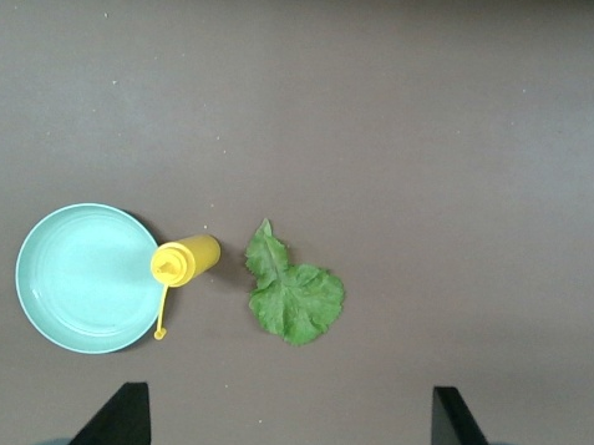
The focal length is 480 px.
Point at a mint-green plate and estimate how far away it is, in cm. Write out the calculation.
Location: (90, 293)
Endpoints: (77, 204), (98, 352)
Size in pixels = sqrt((98 - 77)^2 + (352 - 204)^2) = 149 px
True size ≈ 19.8 cm
Distance from the camera = focal length * true size / size in pixels = 480 * 19.8 / 149 = 63.8 cm
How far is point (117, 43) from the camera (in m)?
0.636
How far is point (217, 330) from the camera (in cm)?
65.6
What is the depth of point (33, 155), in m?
0.645
